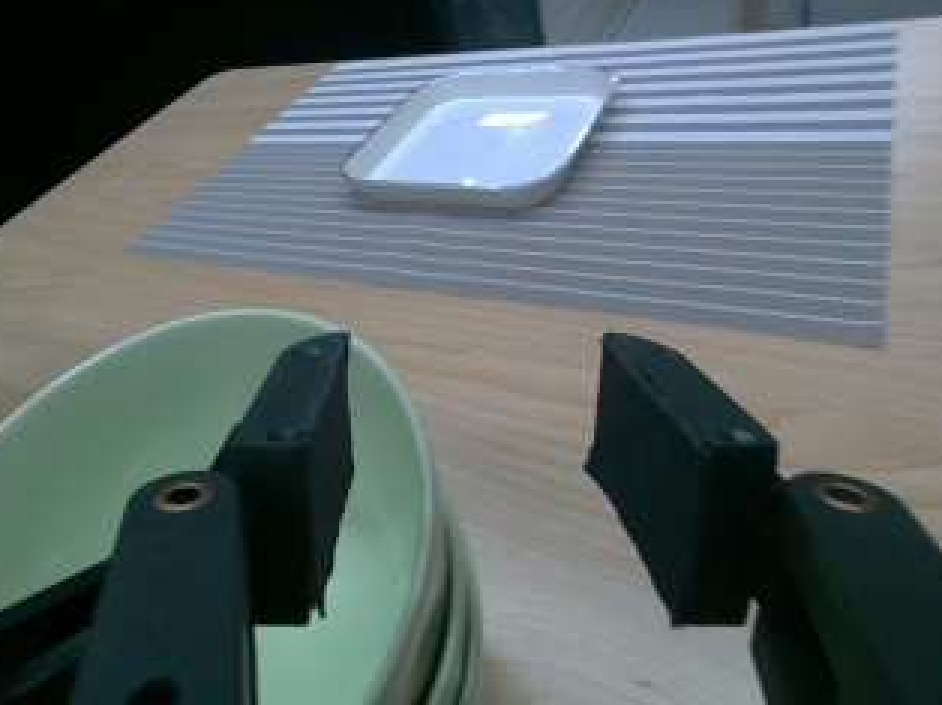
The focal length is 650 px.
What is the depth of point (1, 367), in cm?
39.7
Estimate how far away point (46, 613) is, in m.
0.066
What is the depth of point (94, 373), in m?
0.163
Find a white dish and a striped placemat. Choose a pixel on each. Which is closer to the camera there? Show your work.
White dish: at (478, 142), depth ≈ 43.4 cm
Striped placemat: at (712, 223), depth ≈ 31.8 cm
Compare the depths: 31.8 < 43.4
Closer: striped placemat
